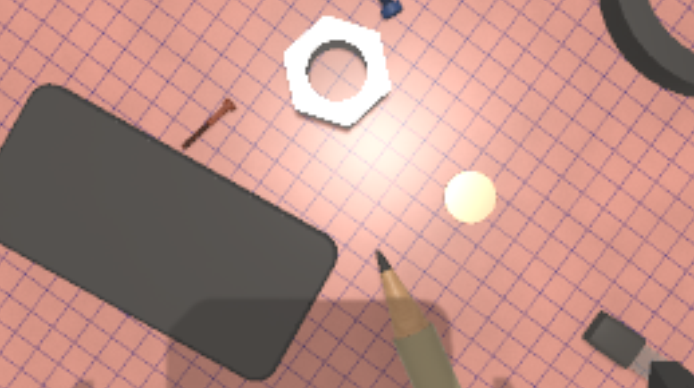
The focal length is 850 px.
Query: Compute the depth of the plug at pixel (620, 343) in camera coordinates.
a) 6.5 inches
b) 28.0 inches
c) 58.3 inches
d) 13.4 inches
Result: d) 13.4 inches
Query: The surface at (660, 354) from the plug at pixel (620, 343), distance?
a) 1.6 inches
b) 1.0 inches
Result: b) 1.0 inches
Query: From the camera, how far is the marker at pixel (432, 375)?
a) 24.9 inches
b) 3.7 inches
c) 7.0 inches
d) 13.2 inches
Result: d) 13.2 inches
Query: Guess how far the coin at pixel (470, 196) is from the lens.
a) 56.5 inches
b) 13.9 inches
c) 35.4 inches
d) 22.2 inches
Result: b) 13.9 inches
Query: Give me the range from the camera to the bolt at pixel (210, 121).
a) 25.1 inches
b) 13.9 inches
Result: b) 13.9 inches
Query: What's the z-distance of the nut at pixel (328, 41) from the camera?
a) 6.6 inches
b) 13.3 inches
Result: b) 13.3 inches
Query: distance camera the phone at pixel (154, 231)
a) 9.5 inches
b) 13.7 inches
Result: b) 13.7 inches
